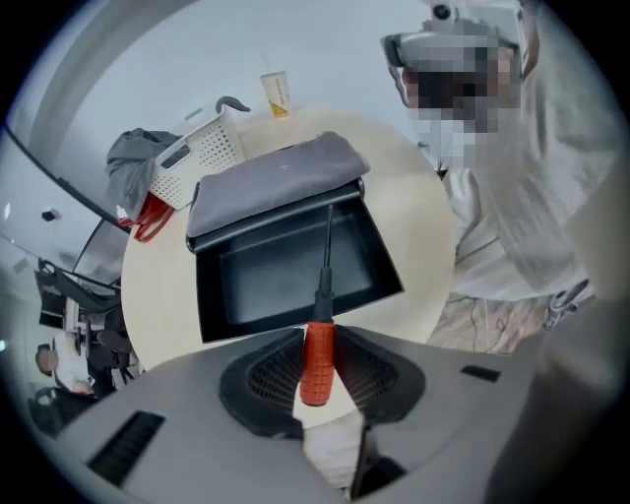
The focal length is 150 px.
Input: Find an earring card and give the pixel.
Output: I can't find the earring card in this picture.
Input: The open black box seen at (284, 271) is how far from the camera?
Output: 8.2 inches
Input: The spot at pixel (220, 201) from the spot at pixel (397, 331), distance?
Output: 11.4 inches
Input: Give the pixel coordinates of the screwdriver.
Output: (316, 360)
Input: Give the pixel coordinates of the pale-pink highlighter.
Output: I can't tell, because I don't see any pale-pink highlighter.
